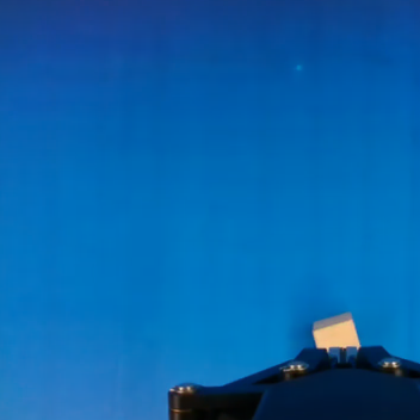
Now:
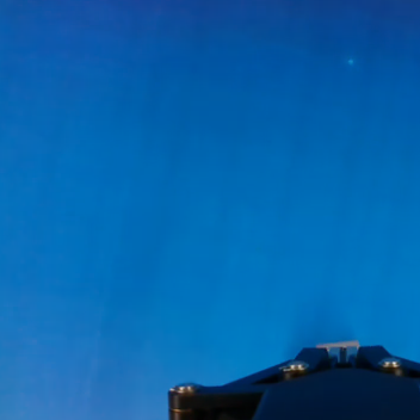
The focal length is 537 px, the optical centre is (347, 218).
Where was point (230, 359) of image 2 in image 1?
[245, 365]
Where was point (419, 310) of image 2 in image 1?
[404, 286]
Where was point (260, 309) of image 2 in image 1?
[262, 315]
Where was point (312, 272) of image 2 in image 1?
[301, 273]
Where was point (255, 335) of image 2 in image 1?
[263, 339]
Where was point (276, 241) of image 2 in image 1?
[263, 252]
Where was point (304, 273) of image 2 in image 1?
[295, 275]
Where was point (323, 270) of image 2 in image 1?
[311, 268]
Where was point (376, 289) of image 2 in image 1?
[362, 275]
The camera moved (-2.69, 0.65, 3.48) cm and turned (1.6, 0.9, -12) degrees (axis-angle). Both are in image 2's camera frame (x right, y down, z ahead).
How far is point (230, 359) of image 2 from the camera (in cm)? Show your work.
In image 1: (245, 365)
Lens distortion: small
Without the rotation = (245, 365) rotated by (-1.6, -0.9, 12) degrees = (205, 356)
Disparity in x = 205 - 230 = -25 px
Pixels from centre = 205 - 347 = -142 px
Depth = (focal length · move right - pixels from centre · move ahead) / disparity = (537 · (-2.69) - (-142) · 3.48) / (-25) = (-1444.53 - (-494.16)) / (-25) = -950.37 / (-25) = 38.0 cm
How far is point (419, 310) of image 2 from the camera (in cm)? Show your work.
In image 1: (404, 286)
Lens distortion: small
Without the rotation = (404, 286) rotated by (-1.6, -0.9, 12) degrees = (379, 311)
Disparity in x = 379 - 419 = -40 px
Pixels from centre = 379 - 347 = 32 px
Depth = (focal length · move right - pixels from centre · move ahead) / disparity = (537 · (-2.69) - 32 · 3.48) / (-40) = (-1444.53 - 111.36) / (-40) = -1555.89 / (-40) = 38.9 cm
